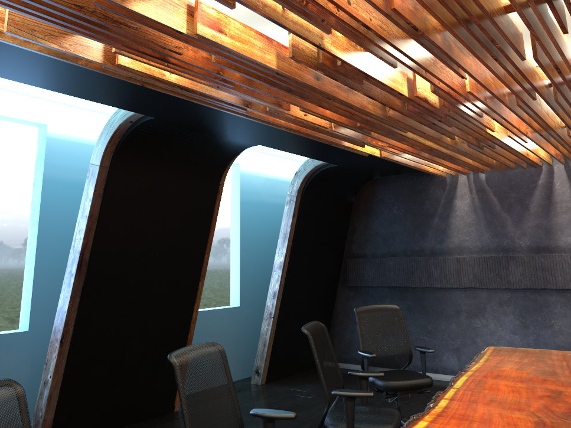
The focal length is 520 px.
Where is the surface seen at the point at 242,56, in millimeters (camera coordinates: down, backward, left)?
(-941, -3008, 259)

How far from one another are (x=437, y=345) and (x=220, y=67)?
612 centimetres

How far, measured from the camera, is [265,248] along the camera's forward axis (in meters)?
8.90

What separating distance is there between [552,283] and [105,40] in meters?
6.54

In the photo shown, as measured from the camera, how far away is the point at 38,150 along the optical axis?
5.91 meters

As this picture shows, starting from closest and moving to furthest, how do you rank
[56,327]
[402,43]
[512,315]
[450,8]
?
[450,8]
[402,43]
[56,327]
[512,315]

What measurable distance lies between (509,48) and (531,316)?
16.9ft

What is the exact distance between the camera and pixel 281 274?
305 inches

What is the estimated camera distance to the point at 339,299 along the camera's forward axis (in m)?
9.06

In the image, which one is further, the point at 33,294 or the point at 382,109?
the point at 33,294

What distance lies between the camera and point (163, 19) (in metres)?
2.58

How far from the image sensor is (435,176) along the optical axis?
320 inches

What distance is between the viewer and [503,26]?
276 centimetres

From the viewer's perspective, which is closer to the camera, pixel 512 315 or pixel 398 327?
pixel 398 327

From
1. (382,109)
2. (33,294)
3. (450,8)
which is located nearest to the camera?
(450,8)

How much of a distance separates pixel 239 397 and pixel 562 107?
5236 mm

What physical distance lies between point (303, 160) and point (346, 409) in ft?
20.8

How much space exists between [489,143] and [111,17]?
4364 millimetres

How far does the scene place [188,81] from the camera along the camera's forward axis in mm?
3564

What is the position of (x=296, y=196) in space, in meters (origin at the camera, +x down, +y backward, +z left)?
(-0.26, -7.67, -0.16)

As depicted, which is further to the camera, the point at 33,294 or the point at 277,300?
the point at 277,300

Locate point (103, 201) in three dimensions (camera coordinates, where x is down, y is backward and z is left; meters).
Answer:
(-0.13, -5.13, 1.79)

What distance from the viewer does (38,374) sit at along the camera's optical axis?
5.73 metres
